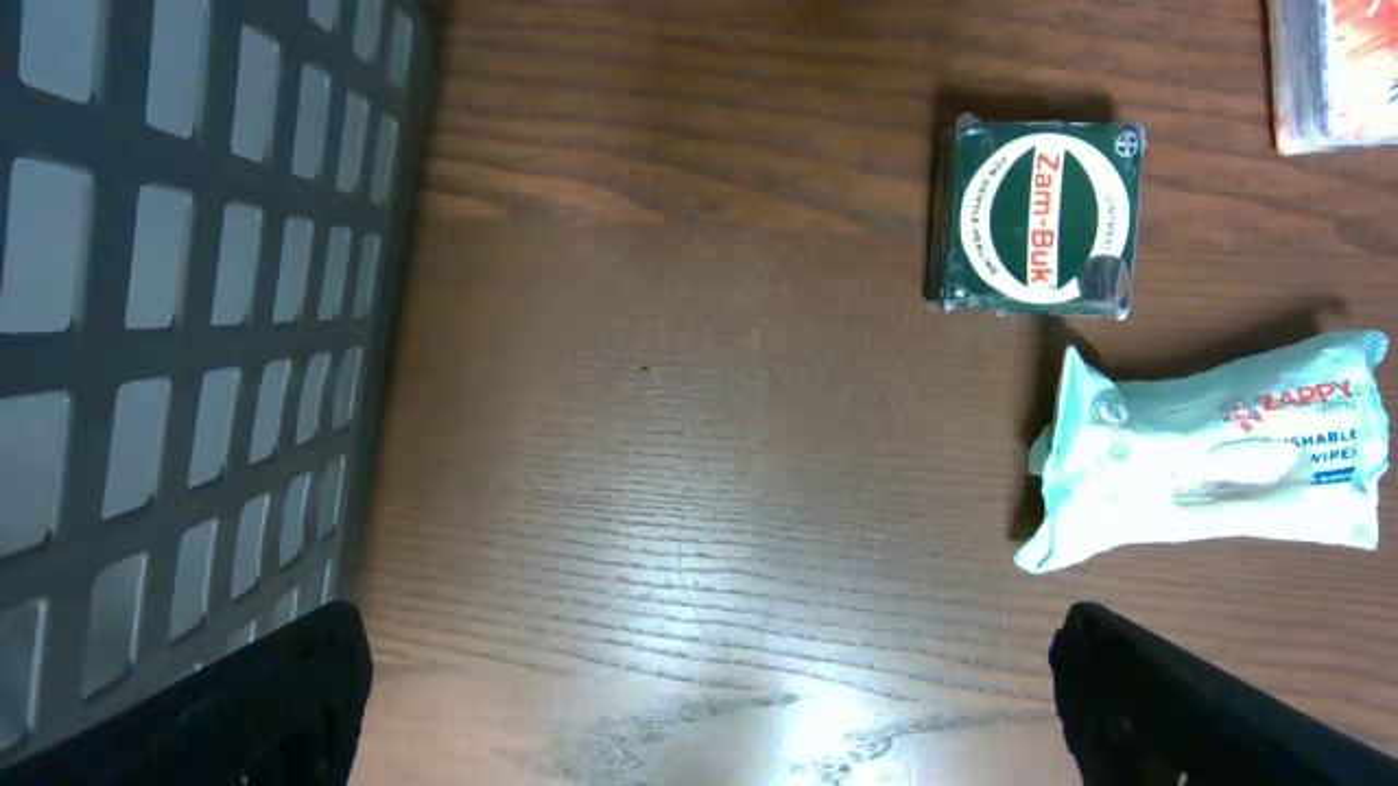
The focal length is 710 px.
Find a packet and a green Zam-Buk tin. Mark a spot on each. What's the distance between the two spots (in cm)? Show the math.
Packet: pixel (1235, 450), depth ≈ 22.5 cm
Green Zam-Buk tin: pixel (1036, 188), depth ≈ 23.2 cm
Difference across the image ≈ 10.5 cm
Depth difference = 23.2 - 22.5 = 0.7 cm
Distance = √(difference across the image² + depth difference²) = √(10.5² + 0.7²) = 10.5 cm
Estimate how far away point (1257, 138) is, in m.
0.249
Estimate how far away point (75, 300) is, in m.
0.122
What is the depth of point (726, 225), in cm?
26.3
